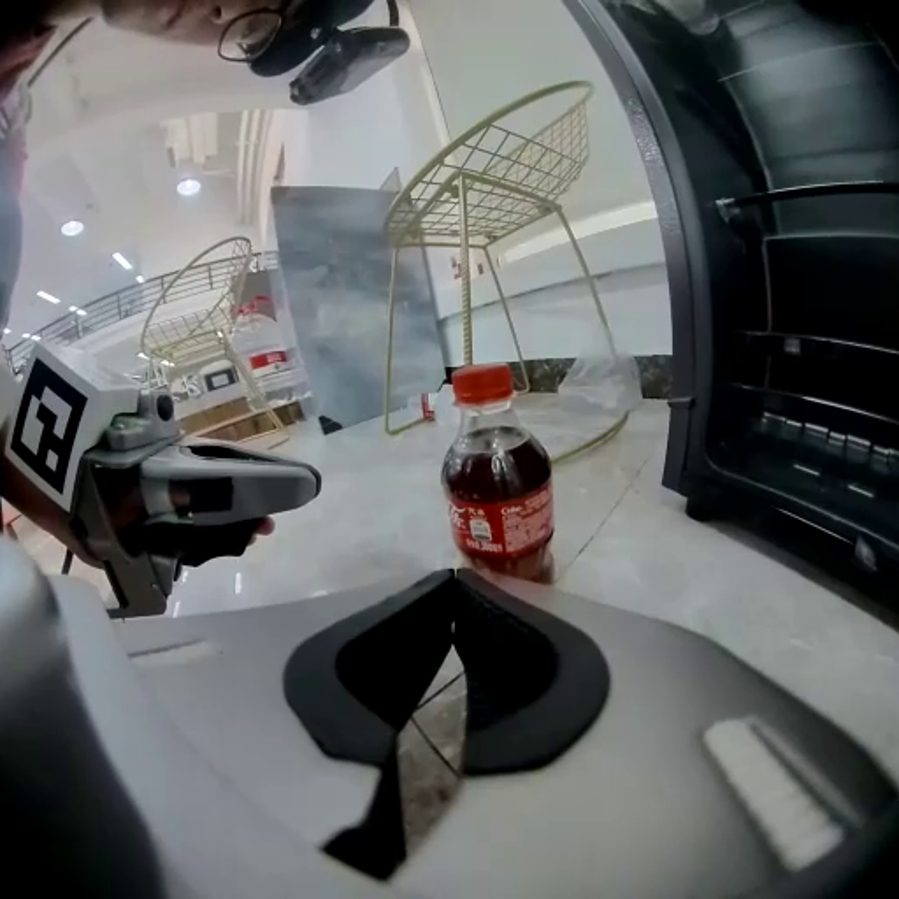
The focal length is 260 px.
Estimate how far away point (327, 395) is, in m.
0.742
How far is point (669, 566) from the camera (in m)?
0.153
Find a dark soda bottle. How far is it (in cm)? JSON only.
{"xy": [494, 469], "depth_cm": 11.6}
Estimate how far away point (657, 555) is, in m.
0.166
